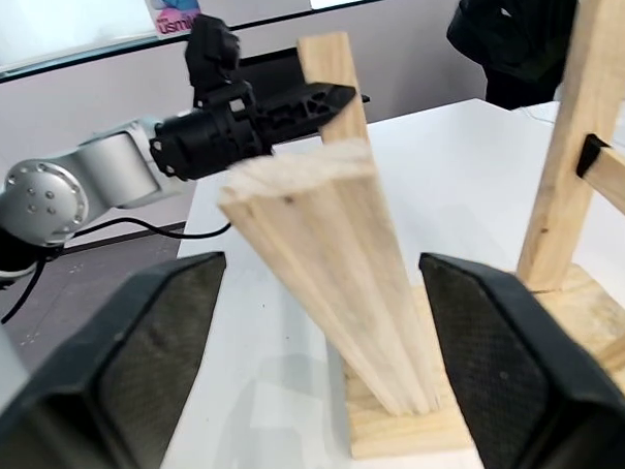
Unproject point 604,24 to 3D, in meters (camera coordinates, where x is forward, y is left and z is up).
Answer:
(0.181, -0.168, 0.121)

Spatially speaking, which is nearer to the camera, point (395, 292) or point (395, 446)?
point (395, 292)

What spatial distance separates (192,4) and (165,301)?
1682 millimetres

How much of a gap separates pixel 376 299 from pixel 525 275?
0.23 metres

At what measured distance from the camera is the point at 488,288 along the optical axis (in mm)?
67

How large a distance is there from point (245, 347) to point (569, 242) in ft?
0.98

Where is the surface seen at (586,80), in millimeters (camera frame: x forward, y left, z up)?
(198, -170, 96)

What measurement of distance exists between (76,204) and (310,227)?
214 millimetres

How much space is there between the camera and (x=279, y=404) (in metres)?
0.25

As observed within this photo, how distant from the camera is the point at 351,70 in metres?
0.24

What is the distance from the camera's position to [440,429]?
0.675 ft

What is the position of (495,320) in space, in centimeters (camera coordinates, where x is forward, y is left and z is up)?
(6.2, -3.6, -1.7)

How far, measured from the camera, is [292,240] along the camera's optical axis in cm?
10.4

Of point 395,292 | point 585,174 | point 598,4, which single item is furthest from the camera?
point 585,174

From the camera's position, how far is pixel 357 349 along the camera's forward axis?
15.0cm

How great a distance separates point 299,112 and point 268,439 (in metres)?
0.24

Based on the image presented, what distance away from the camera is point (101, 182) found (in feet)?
0.76

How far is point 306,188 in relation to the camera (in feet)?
0.31

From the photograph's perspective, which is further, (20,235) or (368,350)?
(20,235)

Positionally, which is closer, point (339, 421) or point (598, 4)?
point (598, 4)

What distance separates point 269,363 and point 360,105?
0.762ft

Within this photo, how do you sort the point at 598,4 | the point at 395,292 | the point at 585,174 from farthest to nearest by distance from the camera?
the point at 585,174 → the point at 598,4 → the point at 395,292

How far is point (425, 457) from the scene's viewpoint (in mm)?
205
